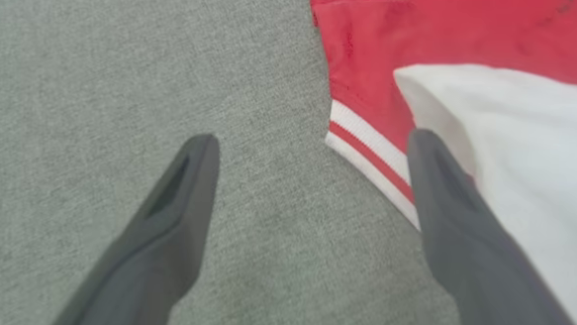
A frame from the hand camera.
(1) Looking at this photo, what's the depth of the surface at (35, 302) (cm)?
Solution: The camera is 18.4 centimeters from the surface at (35, 302).
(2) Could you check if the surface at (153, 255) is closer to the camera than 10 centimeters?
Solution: yes
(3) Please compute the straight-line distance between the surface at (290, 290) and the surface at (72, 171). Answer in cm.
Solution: About 10.5 centimeters apart.
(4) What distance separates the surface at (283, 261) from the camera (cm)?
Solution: Close to 16.7 centimeters.
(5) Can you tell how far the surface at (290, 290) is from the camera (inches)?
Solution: Close to 6.4 inches.
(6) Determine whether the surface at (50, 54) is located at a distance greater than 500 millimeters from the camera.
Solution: no
